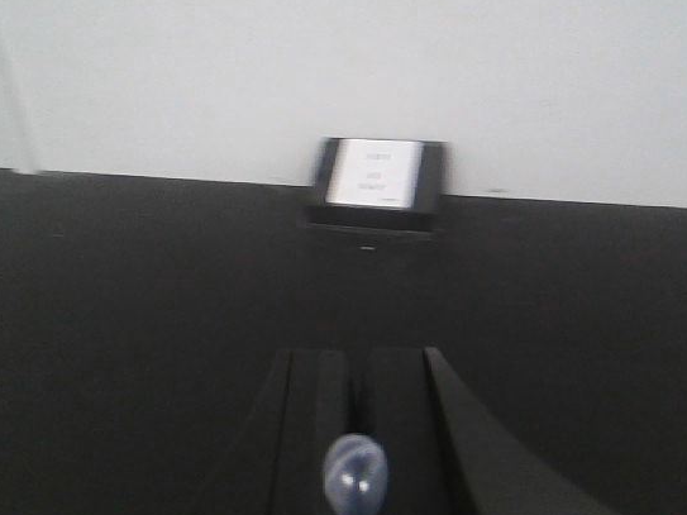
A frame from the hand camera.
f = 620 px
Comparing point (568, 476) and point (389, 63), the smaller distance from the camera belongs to point (568, 476).
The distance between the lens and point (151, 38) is 69.5 cm.
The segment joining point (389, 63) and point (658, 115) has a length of 27.2 cm.
